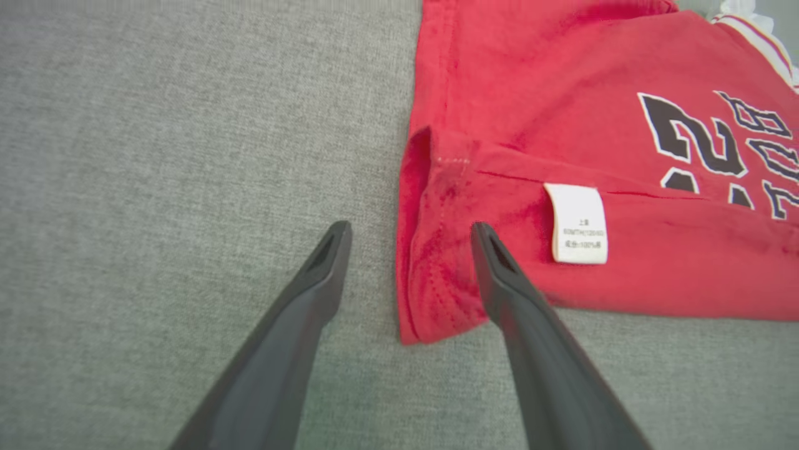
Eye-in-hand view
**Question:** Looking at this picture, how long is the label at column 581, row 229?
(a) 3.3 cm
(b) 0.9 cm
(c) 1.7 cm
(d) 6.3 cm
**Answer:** (a) 3.3 cm

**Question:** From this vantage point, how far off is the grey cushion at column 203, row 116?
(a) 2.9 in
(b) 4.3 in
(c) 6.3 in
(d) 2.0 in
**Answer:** (b) 4.3 in

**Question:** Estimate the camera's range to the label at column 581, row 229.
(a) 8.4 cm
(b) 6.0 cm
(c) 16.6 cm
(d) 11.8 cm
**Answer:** (d) 11.8 cm

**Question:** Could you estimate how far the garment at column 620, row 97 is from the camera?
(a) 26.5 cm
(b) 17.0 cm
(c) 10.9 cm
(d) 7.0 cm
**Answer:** (b) 17.0 cm

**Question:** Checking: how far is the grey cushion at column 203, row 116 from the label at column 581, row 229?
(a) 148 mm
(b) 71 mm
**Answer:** (a) 148 mm

